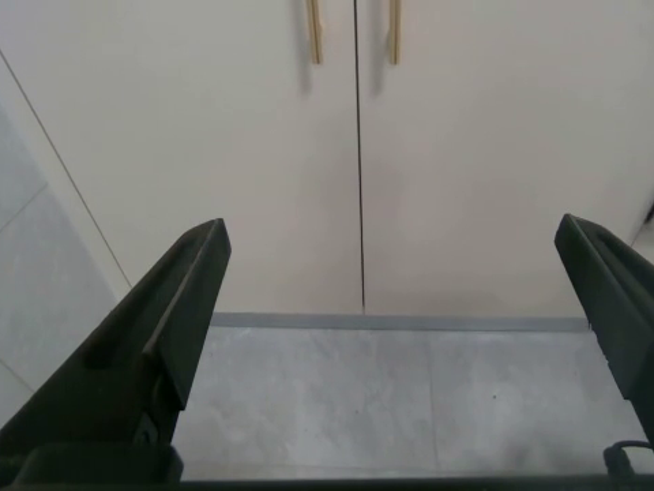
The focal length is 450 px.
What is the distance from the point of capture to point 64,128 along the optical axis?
560mm

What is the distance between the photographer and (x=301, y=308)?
0.759m

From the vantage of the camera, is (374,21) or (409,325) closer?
(374,21)

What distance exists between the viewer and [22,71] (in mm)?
515

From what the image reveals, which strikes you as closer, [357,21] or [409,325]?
[357,21]

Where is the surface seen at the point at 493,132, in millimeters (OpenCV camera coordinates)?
(199, -134, 519)

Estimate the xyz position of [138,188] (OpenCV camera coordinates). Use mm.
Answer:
(-250, -75, 611)

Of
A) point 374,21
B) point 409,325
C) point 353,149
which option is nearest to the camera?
point 374,21

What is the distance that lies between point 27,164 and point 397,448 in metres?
0.650

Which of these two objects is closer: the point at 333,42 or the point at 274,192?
the point at 333,42

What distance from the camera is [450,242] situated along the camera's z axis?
2.093ft

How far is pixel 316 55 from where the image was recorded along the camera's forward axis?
456 millimetres

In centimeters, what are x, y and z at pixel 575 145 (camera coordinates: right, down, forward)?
(30.2, -12.2, 51.9)

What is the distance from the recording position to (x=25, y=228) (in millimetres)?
586

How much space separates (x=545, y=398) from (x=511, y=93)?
522mm

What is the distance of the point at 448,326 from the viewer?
32.86 inches

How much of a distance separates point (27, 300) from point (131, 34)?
35.8 cm

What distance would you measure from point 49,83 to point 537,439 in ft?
2.702

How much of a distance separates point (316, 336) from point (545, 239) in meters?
0.447

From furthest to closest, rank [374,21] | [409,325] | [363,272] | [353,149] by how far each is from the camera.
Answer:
[409,325]
[363,272]
[353,149]
[374,21]

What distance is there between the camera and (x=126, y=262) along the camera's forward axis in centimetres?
70.7

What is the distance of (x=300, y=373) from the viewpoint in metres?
0.800

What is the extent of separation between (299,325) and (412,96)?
1.682 feet
